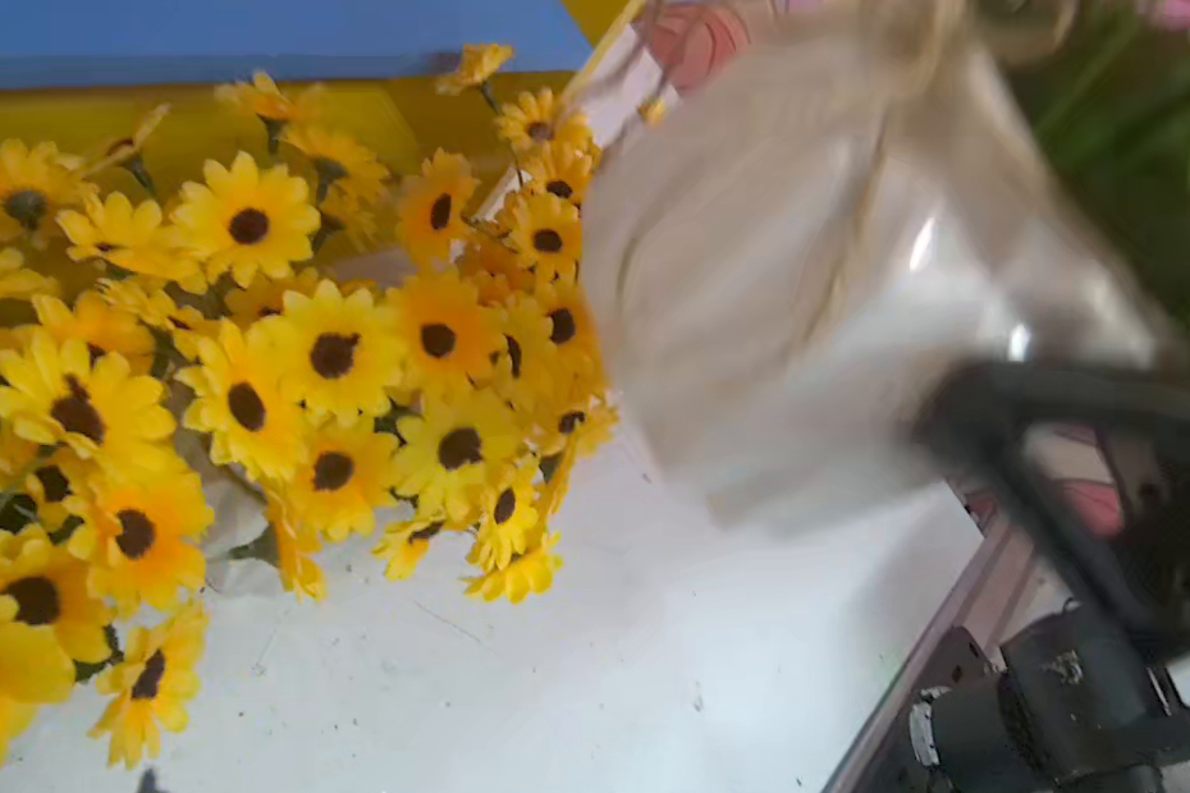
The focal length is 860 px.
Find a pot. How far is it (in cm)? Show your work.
Position in the image: (815, 267)
Endpoints: (612, 386), (1039, 151)
Apparent size = sqrt((1039 - 612)^2 + (386 - 151)^2) = 487 px
True size: about 8.0 cm
Distance = focal length * true size / apparent size = 860 * 8.0 / 487 = 14.1 cm
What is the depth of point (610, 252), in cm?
16.6
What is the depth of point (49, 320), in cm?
20.9
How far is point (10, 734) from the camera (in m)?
0.166
